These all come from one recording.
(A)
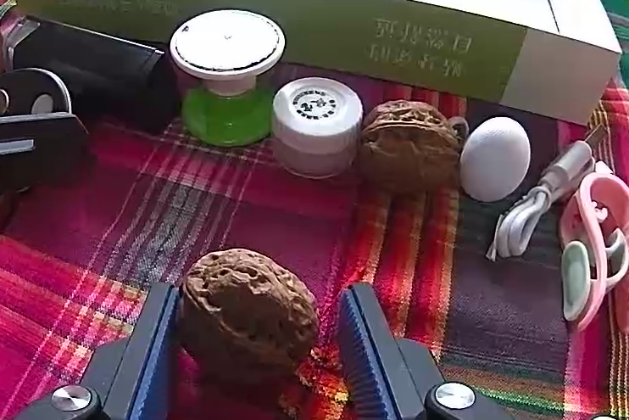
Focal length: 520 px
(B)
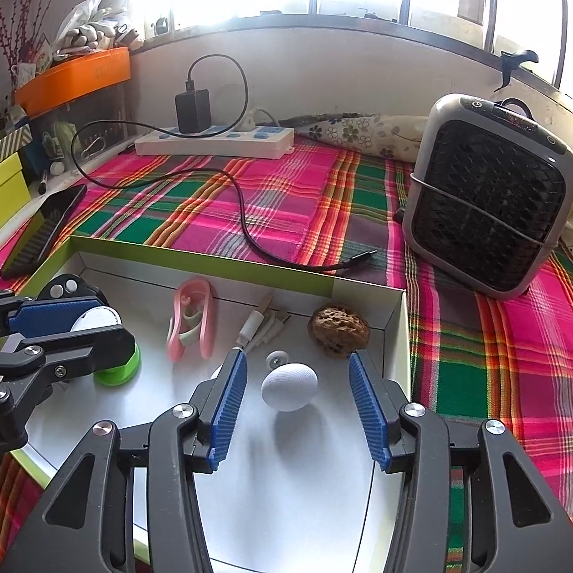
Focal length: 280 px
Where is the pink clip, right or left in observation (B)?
left
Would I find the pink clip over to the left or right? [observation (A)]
right
